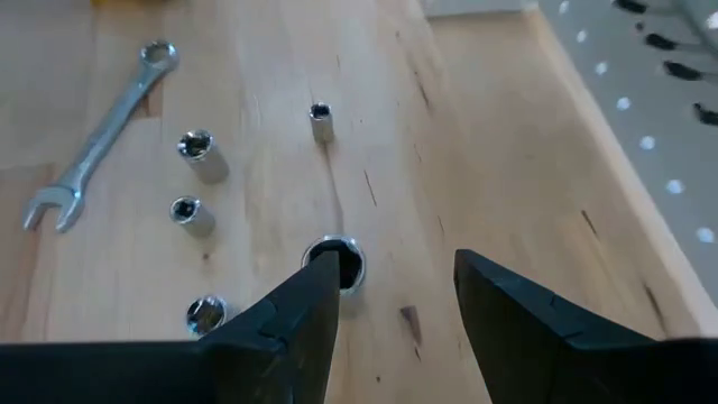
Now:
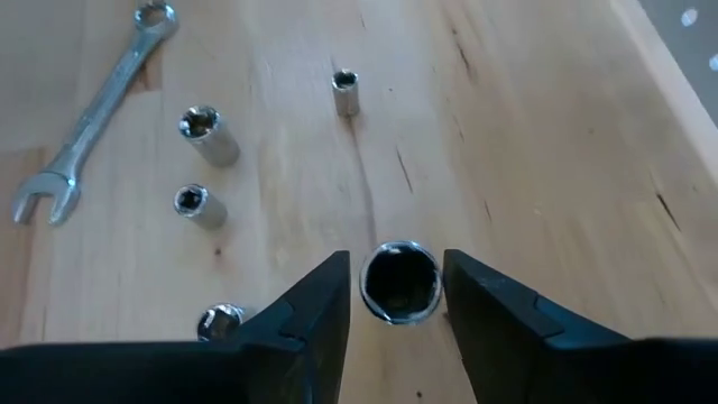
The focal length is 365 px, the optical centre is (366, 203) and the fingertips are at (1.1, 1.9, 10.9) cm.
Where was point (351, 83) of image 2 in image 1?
[326, 114]
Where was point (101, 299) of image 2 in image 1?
[99, 297]
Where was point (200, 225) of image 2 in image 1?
[190, 233]
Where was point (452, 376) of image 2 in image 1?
[410, 362]
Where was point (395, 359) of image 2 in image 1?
[357, 346]
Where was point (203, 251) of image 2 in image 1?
[193, 256]
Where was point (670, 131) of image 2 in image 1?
[593, 161]
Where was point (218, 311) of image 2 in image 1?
[205, 302]
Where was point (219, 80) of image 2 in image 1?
[212, 109]
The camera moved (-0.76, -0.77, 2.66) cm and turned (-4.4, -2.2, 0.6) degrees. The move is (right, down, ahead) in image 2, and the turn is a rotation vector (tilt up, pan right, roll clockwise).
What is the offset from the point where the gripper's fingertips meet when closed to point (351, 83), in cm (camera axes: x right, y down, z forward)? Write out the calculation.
In image 1: (326, 114)
Lens distortion: small
With the camera's turn undone = (326, 114) rotated by (4.4, 2.2, -0.6) degrees = (338, 84)
Disparity in x = 338 - 351 = -13 px
Pixels from centre = 338 - 366 = -28 px
Depth = (focal length * move right - pixels from centre * move ahead) / disparity = (365 * (-0.76) - (-28) * 2.66) / (-13) = (-277.4 - (-74.48)) / (-13) = -202.92 / (-13) = 15.6 cm
Right of the camera = (x - centre x) * depth / focal length = (351 - 366) * 15.6 / 365 = -0.6 cm
Down from the camera = (y - centre y) * depth / focal length = (83 - 203) * 15.6 / 365 = -5.1 cm
Offset = (right, down, depth) - fingertips = (-0.6, -5.1, 15.6) - (1.1, 1.9, 10.9) = (-1.7, -7.0, 4.7) cm
Between the fingers? no
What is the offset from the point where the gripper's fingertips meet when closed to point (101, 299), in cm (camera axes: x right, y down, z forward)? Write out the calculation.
In image 1: (99, 297)
Lens distortion: small
With the camera's turn undone = (99, 297) rotated by (4.4, 2.2, -0.6) degrees = (125, 268)
Disparity in y = 268 - 299 = -31 px
Pixels from centre = 268 - 203 = 65 px
Depth = (focal length * move down - pixels from centre * move ahead) / disparity = (365 * (-0.77) - 65 * 2.66) / (-31) = (-281.05 - 172.9) / (-31) = -453.95 / (-31) = 14.6 cm
Right of the camera = (x - centre x) * depth / focal length = (101 - 366) * 14.6 / 365 = -10.6 cm
Down from the camera = (y - centre y) * depth / focal length = (299 - 203) * 14.6 / 365 = 3.8 cm
Offset = (right, down, depth) - fingertips = (-10.6, 3.8, 14.6) - (1.1, 1.9, 10.9) = (-11.7, 1.9, 3.7) cm
Between the fingers? no
